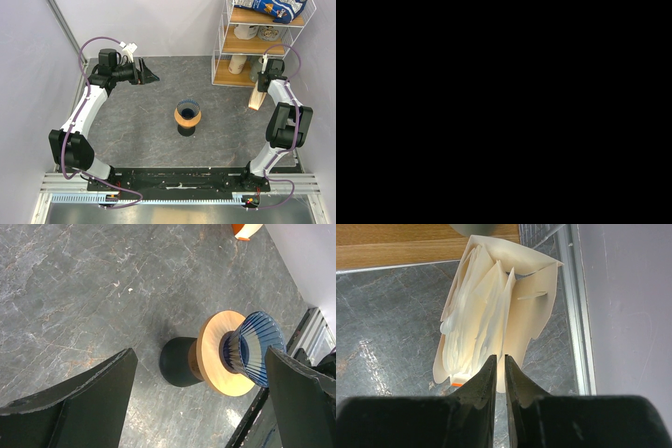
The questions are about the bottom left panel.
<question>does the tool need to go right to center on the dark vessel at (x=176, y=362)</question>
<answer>No</answer>
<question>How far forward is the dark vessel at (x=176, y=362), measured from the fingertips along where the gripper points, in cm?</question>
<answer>Roughly 13.0 centimetres</answer>
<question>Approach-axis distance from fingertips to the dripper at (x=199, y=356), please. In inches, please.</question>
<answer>Roughly 3.6 inches</answer>
